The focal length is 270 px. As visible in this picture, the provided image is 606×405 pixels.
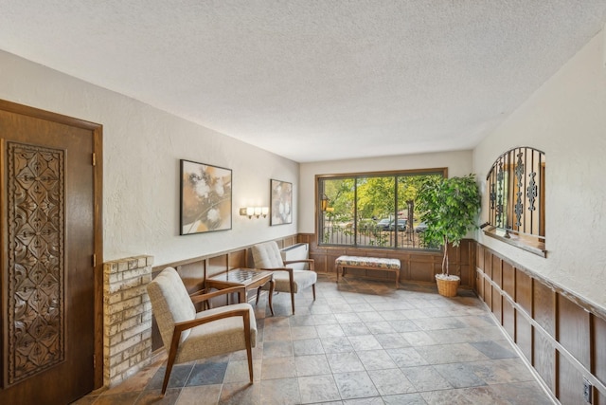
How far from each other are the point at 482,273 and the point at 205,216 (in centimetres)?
419

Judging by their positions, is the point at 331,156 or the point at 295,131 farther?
the point at 331,156

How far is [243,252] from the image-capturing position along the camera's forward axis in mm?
4145

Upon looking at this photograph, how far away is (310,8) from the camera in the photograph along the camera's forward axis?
1.37 m

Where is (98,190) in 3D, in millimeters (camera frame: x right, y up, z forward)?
(-1705, 103, 2264)

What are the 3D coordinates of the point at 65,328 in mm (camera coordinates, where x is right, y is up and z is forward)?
(-1811, -961, 2068)

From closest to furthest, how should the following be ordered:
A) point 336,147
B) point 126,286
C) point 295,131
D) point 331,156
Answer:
1. point 126,286
2. point 295,131
3. point 336,147
4. point 331,156

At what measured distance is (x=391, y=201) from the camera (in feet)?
18.7

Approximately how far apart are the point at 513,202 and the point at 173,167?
12.3 feet

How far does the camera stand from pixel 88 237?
2197 millimetres

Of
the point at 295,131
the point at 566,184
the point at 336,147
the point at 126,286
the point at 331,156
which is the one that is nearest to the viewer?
the point at 566,184

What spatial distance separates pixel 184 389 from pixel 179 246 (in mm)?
1380

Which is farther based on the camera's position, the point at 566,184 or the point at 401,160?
the point at 401,160

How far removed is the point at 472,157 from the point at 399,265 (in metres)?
2.37

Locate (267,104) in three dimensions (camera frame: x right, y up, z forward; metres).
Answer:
(-0.36, 0.98, 2.71)

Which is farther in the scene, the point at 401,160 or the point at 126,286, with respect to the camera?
the point at 401,160

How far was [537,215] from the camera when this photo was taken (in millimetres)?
2439

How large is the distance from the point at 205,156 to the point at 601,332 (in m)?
3.76

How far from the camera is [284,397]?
2145 millimetres

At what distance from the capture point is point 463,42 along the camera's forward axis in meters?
1.67

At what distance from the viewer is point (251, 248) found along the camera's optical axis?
418cm

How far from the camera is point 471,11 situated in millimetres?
1403

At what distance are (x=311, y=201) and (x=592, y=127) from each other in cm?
481
